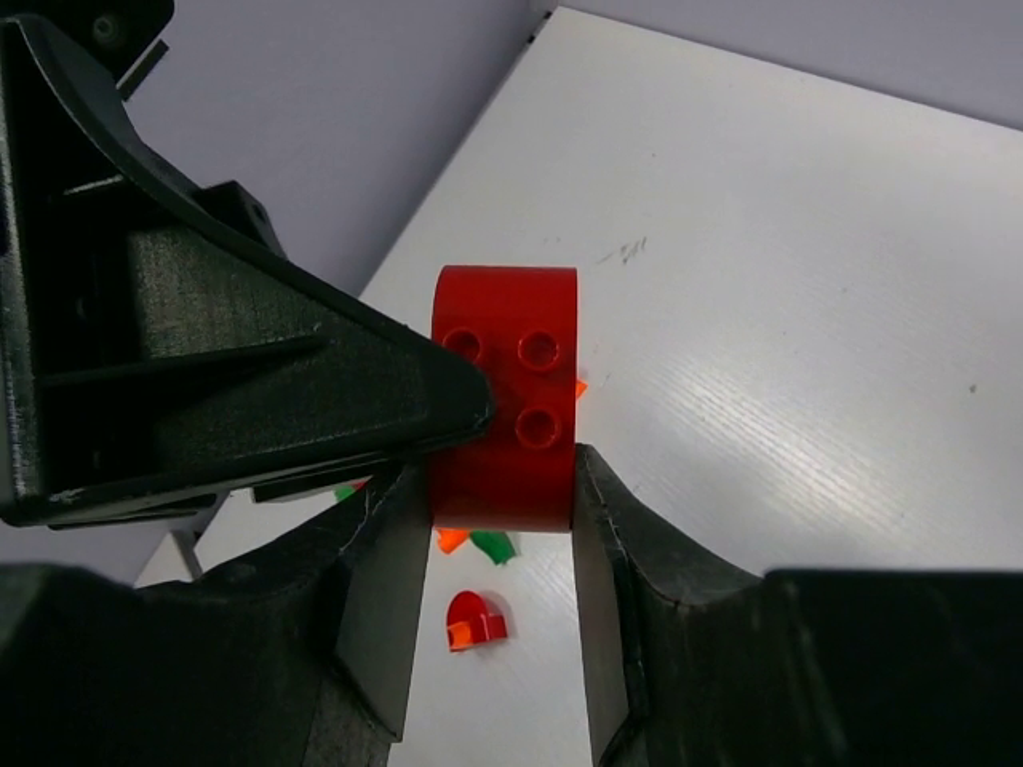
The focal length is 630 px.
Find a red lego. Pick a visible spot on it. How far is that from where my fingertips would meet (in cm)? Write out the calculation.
Where the fingertips would meet: at (501, 458), depth ~ 14.9 cm
Red lego: at (509, 320), depth ~ 13.6 cm
Ahead = object depth - fingertip depth = 13.6 - 14.9 = -1.3 cm
Right of the fingertips ~ 0.2 cm
Down from the fingertips ~ -3.1 cm
Straight-line distance = sqrt(ahead**2 + right**2 + down**2) = sqrt((-1.3)**2 + 0.2**2 + (-3.1)**2) = 3.4 cm
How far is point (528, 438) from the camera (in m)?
0.132
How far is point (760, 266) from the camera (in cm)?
43.1
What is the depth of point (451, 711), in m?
0.465
